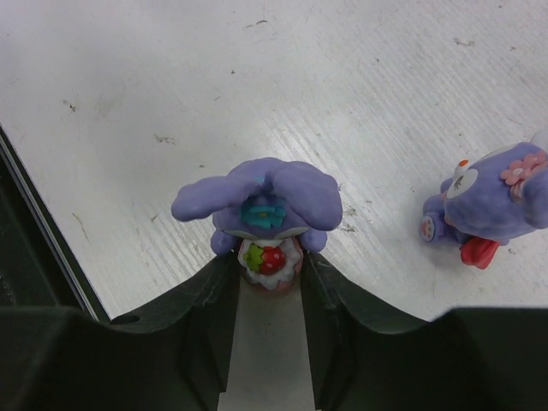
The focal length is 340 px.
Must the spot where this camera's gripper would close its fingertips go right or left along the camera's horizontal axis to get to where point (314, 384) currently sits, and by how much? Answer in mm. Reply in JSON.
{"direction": "right", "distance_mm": 19}

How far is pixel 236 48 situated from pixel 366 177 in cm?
9.3

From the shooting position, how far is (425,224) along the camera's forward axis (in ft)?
0.47

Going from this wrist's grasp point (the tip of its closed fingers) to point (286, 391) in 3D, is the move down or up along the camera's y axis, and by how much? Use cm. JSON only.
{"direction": "down", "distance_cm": 6.2}

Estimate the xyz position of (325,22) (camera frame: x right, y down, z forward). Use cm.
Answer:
(2.7, -9.2, 17.0)

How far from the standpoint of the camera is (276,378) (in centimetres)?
14.5

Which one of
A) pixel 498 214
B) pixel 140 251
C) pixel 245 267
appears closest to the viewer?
pixel 498 214

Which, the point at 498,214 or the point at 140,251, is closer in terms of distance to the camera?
the point at 498,214

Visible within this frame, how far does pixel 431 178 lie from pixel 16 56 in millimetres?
222

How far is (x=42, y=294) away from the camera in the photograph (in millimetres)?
157

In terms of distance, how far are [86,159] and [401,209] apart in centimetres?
15.4

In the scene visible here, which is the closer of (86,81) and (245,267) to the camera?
(245,267)

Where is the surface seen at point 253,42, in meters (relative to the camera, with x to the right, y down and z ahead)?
(-0.009, -0.083, 0.171)

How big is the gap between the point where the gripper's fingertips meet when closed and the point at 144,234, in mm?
59

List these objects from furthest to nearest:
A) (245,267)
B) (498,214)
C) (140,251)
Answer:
(140,251) > (245,267) > (498,214)

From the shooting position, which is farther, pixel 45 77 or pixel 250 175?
pixel 45 77

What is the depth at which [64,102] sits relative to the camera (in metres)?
0.17

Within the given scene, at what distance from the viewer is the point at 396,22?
0.17 m

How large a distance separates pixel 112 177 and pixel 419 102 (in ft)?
0.50

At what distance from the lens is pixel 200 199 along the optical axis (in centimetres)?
9.2

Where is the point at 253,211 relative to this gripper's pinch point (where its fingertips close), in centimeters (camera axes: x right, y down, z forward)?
(-0.3, -1.7, -4.0)

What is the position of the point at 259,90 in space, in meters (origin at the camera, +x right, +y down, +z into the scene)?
(-0.007, -0.056, 0.167)

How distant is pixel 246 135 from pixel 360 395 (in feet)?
0.41

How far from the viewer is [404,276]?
0.487 feet

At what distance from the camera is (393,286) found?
0.15m

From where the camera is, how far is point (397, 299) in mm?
147

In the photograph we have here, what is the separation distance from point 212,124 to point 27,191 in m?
0.10
